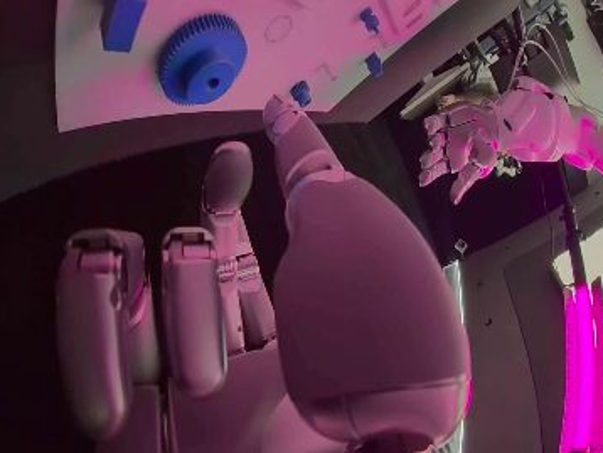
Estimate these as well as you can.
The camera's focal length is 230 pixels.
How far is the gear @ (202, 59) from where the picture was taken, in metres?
0.117

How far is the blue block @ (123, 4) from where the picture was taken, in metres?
0.056

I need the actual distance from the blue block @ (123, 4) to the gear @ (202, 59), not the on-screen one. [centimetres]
6.3

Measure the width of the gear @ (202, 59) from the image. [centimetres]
5.7

